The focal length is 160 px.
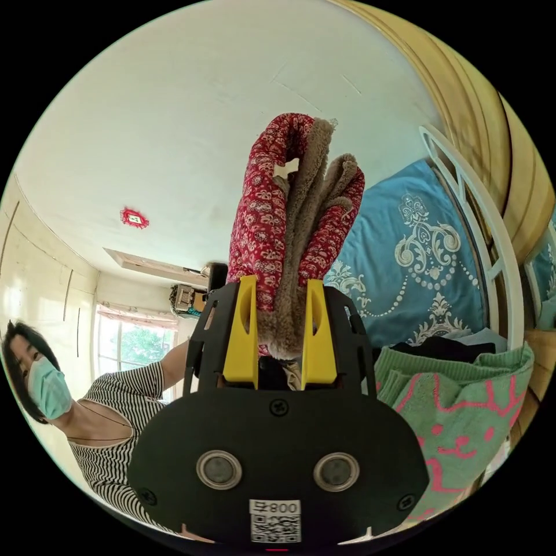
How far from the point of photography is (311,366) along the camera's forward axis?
6.4 centimetres

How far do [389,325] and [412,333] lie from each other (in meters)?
0.079

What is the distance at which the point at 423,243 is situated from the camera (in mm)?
386

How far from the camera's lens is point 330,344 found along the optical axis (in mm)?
72

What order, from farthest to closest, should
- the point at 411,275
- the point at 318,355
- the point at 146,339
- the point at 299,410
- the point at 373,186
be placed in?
the point at 146,339 > the point at 373,186 > the point at 411,275 > the point at 318,355 > the point at 299,410

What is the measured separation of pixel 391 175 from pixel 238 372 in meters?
0.794

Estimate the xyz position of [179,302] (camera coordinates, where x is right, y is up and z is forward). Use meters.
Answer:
(-2.104, -0.392, 3.002)

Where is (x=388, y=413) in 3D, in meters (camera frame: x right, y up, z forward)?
(0.040, -0.048, 0.041)

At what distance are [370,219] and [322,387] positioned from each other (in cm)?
68.7

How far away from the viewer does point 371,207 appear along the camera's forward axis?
0.574 meters

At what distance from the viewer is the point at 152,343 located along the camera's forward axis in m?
3.300

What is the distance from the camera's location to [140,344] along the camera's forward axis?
10.328 ft

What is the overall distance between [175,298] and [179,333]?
114.1 cm

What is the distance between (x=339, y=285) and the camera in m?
0.651

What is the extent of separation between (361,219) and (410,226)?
0.222 meters

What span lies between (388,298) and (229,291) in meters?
0.532

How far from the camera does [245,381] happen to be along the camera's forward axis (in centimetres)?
6.0

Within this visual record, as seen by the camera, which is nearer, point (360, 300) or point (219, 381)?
point (219, 381)

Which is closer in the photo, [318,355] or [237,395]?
[237,395]

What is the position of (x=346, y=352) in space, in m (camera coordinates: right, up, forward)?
(0.031, -0.032, 0.069)

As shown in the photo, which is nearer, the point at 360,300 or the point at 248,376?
the point at 248,376

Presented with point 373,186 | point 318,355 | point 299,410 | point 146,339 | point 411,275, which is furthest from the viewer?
point 146,339

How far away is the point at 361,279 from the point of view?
1.857ft
